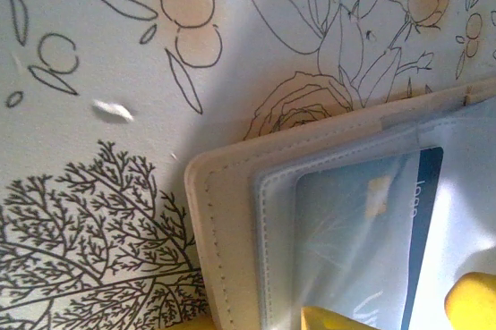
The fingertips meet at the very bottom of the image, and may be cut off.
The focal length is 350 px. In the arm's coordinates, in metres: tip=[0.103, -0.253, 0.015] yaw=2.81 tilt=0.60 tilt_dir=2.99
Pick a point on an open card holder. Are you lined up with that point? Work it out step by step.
Open card holder: pixel (224, 252)
Spot straight below the gripper: (260, 326)
Gap right in the image ~ -0.010 m
Gap up in the image ~ 0.027 m
Image right, in the arm's axes = (cos(yaw), sin(yaw)) = (cos(2.81), sin(2.81)) = (-0.946, 0.326)
Image up, in the arm's axes = (-sin(yaw), cos(yaw)) = (-0.326, -0.946)
Move = gap right * image right + gap up * image up = -0.010 * (-0.946, 0.326) + 0.027 * (-0.326, -0.946) = (0.001, -0.029) m
New position = tip + move = (0.103, -0.253) + (0.001, -0.029) = (0.104, -0.282) m
Distance to move = sqrt(0.001**2 + (-0.029)**2) = 0.029 m
Lined up (within 0.02 m)? 0.029 >= 0.02, so no
